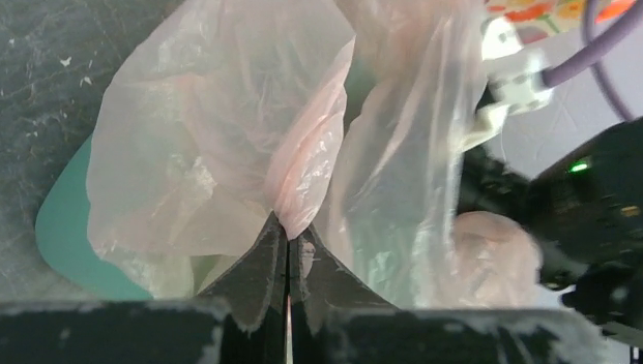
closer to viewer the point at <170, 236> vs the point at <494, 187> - The point at <170, 236>
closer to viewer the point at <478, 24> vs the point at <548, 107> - The point at <478, 24>
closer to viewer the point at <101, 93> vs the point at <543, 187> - The point at <543, 187>
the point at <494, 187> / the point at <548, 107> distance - 56.7 centimetres
